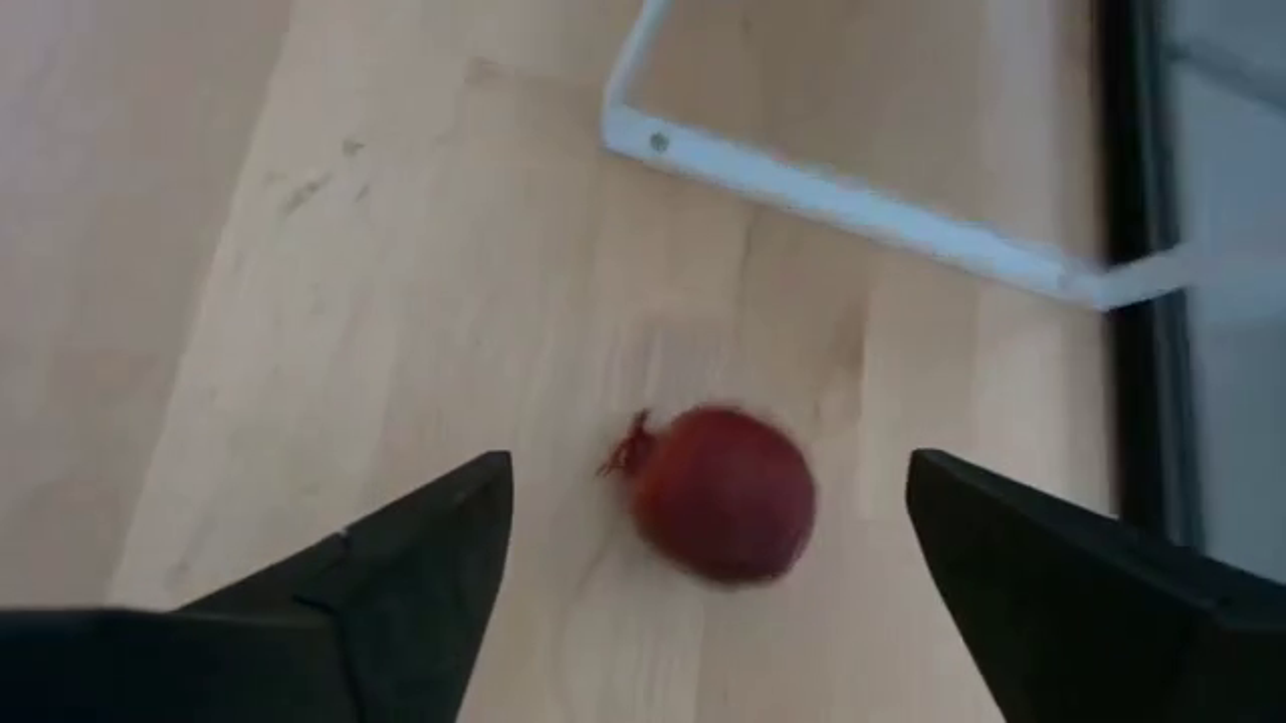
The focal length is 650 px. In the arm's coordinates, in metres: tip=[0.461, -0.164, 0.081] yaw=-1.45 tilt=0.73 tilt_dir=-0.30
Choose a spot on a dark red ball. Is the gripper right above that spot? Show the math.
Dark red ball: pixel (726, 493)
Where the gripper would land: (594, 507)
Offset right in the picture: about 0.019 m
Offset up in the picture: about 0.002 m
Picture right, in the arm's axes = (cos(yaw), sin(yaw)) = (cos(-1.45), sin(-1.45)) = (0.121, -0.993)
Picture up, in the arm's axes = (-sin(yaw), cos(yaw)) = (0.993, 0.121)
Move = offset right * picture right + offset up * picture up = 0.019 * (0.121, -0.993) + 0.002 * (0.993, 0.121) = (0.004, -0.019) m
Target = tip + move = (0.461, -0.164) + (0.004, -0.019) = (0.465, -0.183) m
Length of the move = sqrt(0.004^2 + (-0.019)^2) = 0.019 m
Lined up (within 0.02 m)? 0.019 < 0.02, so yes
